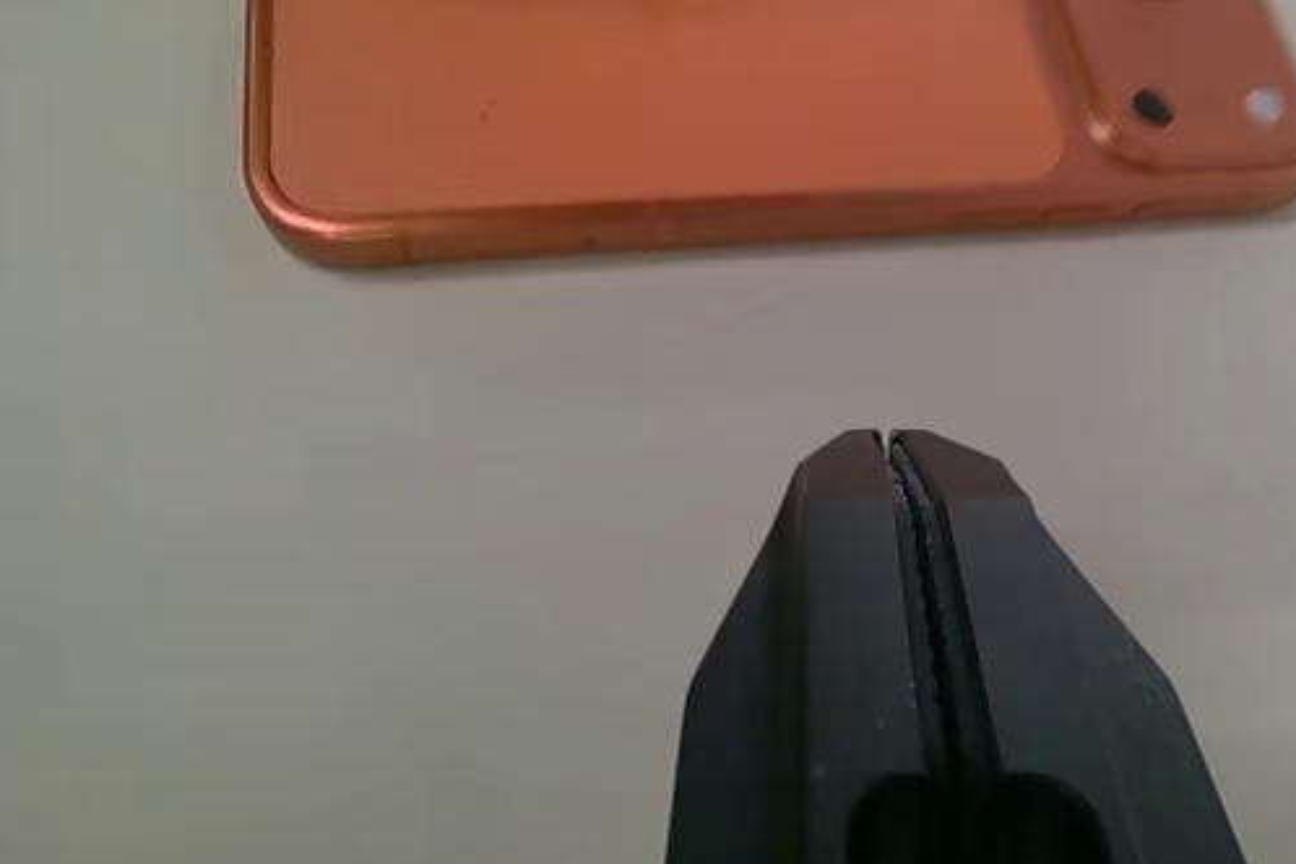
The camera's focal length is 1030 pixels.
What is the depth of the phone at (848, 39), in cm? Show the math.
Actual size ≈ 18.2 cm
Opposite edges: (248, 39), (1279, 39)
Size in the image = 1279 − 248 = 1031 px
Depth = focal length × actual size ÷ size in the image = 1030 × 18.2 ÷ 1031 = 18.2 cm
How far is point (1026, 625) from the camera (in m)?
0.066
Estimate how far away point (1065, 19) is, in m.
0.190
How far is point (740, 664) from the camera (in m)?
0.067
